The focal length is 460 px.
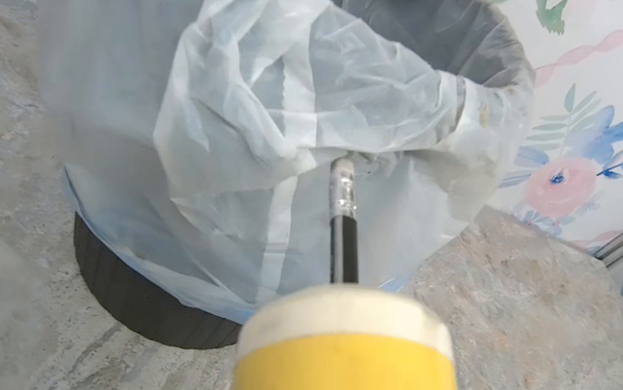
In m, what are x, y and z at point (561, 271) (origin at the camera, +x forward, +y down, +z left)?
(0.736, 0.123, -0.426)

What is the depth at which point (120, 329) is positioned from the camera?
337 millimetres

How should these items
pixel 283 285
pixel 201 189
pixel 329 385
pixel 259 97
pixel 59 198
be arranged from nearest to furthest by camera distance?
pixel 329 385 → pixel 259 97 → pixel 201 189 → pixel 283 285 → pixel 59 198

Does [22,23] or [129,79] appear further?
[22,23]

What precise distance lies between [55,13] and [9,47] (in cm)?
32.0

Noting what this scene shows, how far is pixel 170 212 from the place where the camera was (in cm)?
21.9

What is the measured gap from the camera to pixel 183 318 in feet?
1.033

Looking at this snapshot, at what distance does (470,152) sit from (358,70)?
0.064 meters

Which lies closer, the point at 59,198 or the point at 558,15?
the point at 59,198

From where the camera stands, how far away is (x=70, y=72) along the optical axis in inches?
7.70

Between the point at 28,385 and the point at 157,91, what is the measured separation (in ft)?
0.736

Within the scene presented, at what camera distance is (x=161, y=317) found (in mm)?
317

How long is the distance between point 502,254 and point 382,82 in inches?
23.52

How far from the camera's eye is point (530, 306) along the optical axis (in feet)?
2.044

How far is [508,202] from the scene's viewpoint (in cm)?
79.3

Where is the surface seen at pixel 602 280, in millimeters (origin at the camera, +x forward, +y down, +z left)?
(797, 150, -541)

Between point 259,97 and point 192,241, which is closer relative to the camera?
point 259,97

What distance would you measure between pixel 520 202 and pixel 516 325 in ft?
0.927

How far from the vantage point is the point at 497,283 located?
2.034 feet

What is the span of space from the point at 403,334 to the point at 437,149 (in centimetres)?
11.8

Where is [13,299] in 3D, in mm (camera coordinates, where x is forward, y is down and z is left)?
(318, 67, 198)

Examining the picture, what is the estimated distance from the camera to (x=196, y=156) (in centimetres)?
16.0

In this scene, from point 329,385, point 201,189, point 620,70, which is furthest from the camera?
point 620,70
